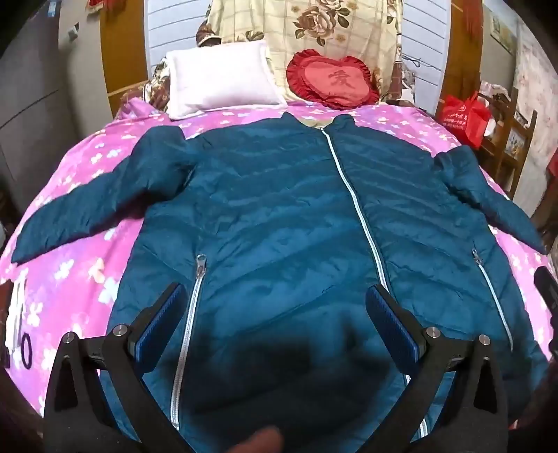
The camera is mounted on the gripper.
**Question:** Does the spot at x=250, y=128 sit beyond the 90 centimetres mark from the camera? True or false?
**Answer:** False

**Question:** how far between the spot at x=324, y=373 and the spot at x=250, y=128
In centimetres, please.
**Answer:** ~44.0 centimetres

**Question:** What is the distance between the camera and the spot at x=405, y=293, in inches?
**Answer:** ~6.5 inches

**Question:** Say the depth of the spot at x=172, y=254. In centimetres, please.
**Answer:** ~23.8 centimetres

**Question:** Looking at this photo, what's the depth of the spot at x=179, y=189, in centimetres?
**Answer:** ~31.0 centimetres

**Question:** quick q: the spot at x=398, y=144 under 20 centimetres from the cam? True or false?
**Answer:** False

